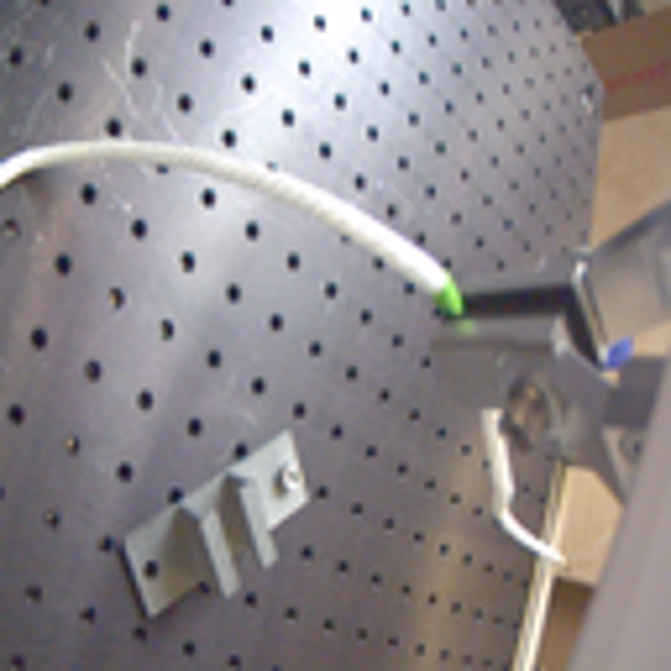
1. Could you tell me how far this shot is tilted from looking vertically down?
36°
